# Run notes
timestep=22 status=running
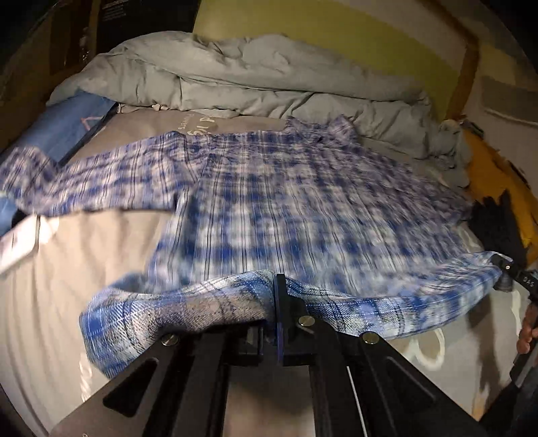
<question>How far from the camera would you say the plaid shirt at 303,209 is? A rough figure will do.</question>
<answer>Roughly 314 mm.</answer>
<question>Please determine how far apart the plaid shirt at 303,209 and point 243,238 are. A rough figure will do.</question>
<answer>Approximately 110 mm.</answer>
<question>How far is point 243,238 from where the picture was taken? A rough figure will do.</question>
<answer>Close to 257 mm.</answer>
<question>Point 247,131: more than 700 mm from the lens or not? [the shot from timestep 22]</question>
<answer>no</answer>
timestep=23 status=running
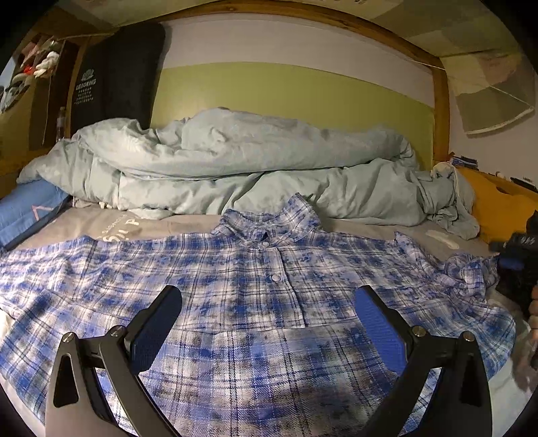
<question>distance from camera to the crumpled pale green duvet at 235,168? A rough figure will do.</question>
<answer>454 mm or so.</answer>
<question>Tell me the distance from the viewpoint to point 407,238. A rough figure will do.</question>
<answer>Approximately 384 mm.</answer>
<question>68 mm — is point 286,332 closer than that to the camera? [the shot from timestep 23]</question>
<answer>no</answer>
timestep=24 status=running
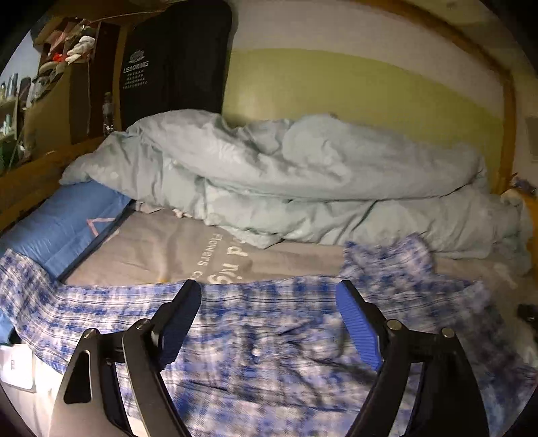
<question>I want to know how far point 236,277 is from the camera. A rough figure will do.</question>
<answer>That's 348 mm.</answer>
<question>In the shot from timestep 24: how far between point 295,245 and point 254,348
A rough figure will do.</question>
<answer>They're about 235 mm apart.</answer>
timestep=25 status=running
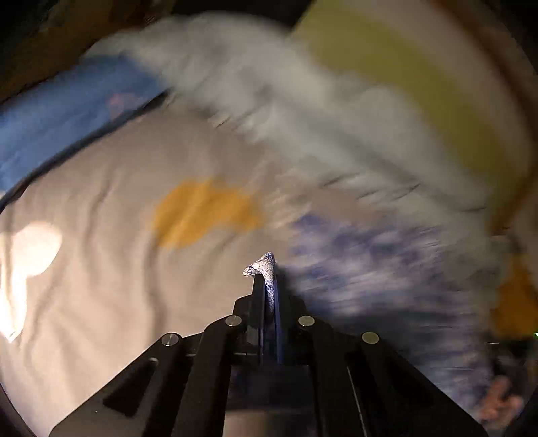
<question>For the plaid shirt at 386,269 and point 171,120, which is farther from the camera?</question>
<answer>Point 171,120, I'd say.</answer>
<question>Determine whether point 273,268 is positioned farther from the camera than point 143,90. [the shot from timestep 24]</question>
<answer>no</answer>
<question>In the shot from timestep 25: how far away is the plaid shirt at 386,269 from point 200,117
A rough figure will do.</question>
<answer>498 mm or so.</answer>
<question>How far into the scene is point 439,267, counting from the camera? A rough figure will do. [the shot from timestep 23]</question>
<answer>Depth: 294 mm.</answer>
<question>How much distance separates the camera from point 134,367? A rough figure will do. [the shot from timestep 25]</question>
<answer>Its depth is about 45 mm.</answer>
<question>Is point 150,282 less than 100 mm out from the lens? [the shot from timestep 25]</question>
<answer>no</answer>
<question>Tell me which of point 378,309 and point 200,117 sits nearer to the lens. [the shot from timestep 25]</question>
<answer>That would be point 378,309.</answer>
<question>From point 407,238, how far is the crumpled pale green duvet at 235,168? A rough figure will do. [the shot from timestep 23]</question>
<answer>It comes to 419 mm.</answer>
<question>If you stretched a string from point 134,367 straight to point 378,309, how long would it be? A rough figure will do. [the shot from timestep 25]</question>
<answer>approx 292 mm</answer>
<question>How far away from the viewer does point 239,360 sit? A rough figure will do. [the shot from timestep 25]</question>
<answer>Somewhere near 63 mm.</answer>
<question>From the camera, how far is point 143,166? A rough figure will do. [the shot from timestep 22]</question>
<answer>It's roughly 317 mm from the lens.</answer>
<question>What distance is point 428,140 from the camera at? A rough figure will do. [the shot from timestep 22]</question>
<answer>The camera is 614 mm from point 428,140.</answer>
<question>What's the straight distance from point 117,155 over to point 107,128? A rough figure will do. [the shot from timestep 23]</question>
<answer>About 148 mm, straight-line.</answer>
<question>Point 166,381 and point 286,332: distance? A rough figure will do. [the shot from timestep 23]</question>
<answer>Straight line: 112 mm.</answer>
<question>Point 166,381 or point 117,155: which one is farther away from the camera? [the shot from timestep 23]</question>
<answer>Point 117,155, it's more distant.</answer>
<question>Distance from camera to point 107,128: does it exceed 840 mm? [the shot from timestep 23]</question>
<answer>no</answer>
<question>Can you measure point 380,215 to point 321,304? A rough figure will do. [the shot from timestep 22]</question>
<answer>Straight line: 278 mm.</answer>
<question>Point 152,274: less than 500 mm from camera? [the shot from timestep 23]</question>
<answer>yes</answer>
